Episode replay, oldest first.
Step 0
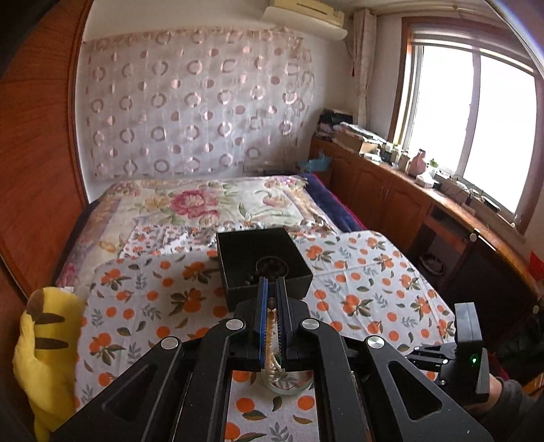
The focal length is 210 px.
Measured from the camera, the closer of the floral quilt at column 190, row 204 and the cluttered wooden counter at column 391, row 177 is the floral quilt.
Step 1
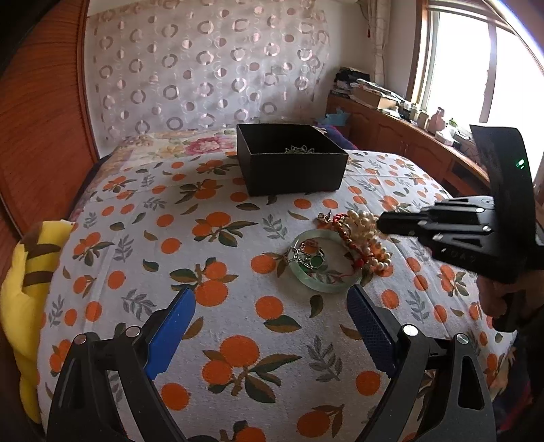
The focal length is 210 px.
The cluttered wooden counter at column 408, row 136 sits 116 centimeters from the camera.
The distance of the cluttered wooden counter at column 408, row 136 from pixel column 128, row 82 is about 238 centimeters.
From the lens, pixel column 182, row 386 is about 10 centimeters away.
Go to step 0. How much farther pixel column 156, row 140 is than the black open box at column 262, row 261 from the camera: 124 centimeters.
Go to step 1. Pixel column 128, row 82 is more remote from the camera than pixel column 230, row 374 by 107 centimeters.
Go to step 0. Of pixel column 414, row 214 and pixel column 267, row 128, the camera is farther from pixel column 267, row 128.
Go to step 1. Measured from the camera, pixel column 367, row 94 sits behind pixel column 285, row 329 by 126 centimeters.
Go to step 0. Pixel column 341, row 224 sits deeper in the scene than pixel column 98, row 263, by 53 centimeters.
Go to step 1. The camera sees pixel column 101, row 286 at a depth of 15 centimeters.
